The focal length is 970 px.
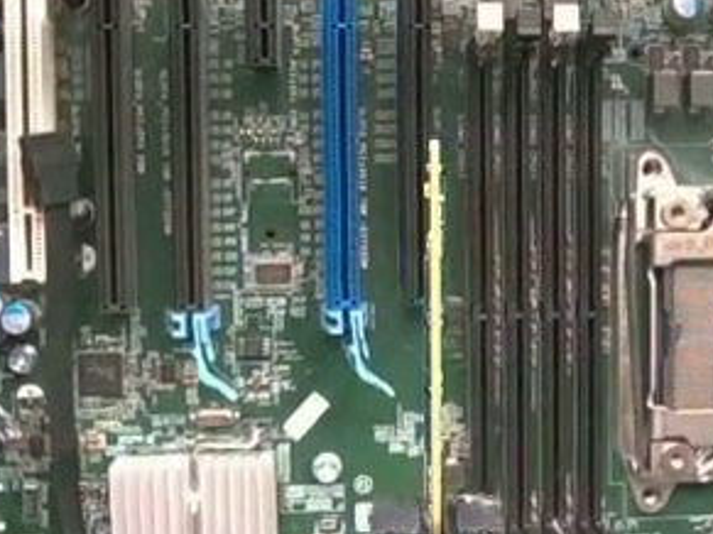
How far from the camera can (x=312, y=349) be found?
27.3 centimetres

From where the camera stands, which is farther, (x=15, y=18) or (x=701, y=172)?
(x=701, y=172)

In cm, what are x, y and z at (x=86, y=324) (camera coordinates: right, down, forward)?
(-7.4, 1.6, 27.1)

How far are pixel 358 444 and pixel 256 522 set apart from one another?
0.116 ft

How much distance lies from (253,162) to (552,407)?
0.109 metres

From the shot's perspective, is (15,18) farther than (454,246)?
No

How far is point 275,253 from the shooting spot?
27.1 centimetres

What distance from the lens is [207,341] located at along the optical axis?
0.259 meters

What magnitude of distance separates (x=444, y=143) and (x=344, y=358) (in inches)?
2.63

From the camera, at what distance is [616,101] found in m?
0.271

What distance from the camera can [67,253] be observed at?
0.255 metres

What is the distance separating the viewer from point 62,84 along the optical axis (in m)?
0.264

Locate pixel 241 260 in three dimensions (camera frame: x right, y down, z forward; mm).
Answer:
(-32, -2, 271)

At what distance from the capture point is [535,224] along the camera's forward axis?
0.889 ft

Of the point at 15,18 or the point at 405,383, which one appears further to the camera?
the point at 405,383

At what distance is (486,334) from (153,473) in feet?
0.327

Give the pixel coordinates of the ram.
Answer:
[437,331]

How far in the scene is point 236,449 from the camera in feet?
0.895
